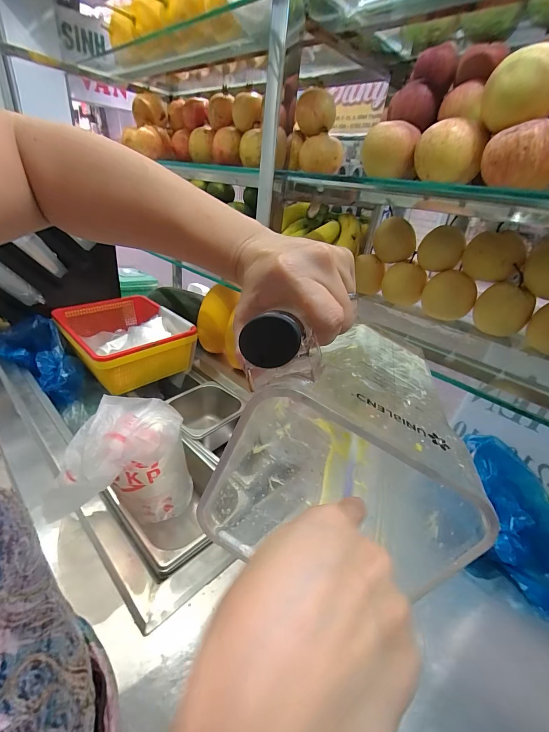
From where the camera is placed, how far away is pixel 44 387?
816 mm

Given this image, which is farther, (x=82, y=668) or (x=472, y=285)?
(x=472, y=285)

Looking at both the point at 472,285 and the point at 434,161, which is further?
the point at 472,285

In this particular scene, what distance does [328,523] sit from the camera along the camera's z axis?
14.5 centimetres

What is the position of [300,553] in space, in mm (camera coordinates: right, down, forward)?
(11, 76, 132)

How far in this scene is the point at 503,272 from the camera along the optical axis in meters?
0.53

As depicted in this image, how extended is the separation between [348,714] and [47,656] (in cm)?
21.7

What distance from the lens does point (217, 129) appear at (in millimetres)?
902

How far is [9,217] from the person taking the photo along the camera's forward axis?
0.21 m

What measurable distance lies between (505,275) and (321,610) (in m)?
0.60

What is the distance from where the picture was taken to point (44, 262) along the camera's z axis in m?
0.90

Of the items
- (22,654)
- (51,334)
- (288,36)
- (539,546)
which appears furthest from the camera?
(51,334)

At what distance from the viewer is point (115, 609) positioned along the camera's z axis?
1.778ft

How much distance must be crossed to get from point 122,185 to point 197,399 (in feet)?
2.21

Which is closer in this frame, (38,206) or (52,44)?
(38,206)

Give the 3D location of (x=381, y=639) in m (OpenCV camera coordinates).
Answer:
(0.039, 0.099, 0.117)

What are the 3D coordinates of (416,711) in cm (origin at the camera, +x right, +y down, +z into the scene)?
(15.7, 38.1, 35.8)

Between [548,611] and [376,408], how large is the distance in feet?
1.83

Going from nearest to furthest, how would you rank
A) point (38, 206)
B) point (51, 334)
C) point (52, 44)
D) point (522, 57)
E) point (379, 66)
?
point (38, 206), point (522, 57), point (379, 66), point (51, 334), point (52, 44)

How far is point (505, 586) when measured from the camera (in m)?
0.51

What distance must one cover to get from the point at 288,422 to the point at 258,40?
0.68 metres

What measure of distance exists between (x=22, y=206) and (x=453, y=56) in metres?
0.59

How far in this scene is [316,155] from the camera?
70.8 cm
